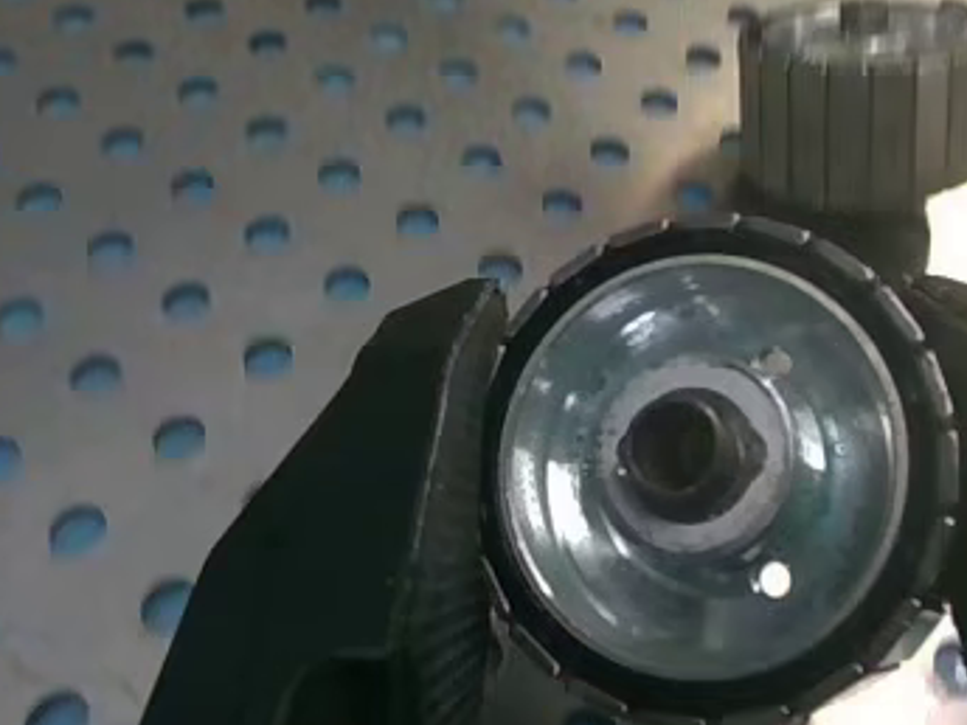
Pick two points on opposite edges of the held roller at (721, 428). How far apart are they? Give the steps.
Actual size ~ 4.1 cm
Edges: (721, 220), (721, 720)
Apparent size = 720 - 220 = 500 px
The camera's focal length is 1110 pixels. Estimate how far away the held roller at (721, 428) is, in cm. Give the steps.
Distance from the camera = focal length * actual size / apparent size = 1110 * 4.1 / 500 = 9.1 cm
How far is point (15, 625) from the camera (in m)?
0.125
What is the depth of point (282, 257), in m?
0.167
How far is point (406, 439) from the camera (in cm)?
7.7
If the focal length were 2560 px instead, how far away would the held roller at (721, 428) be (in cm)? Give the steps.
Distance from the camera = focal length * actual size / apparent size = 2560 * 4.1 / 500 = 21.0 cm
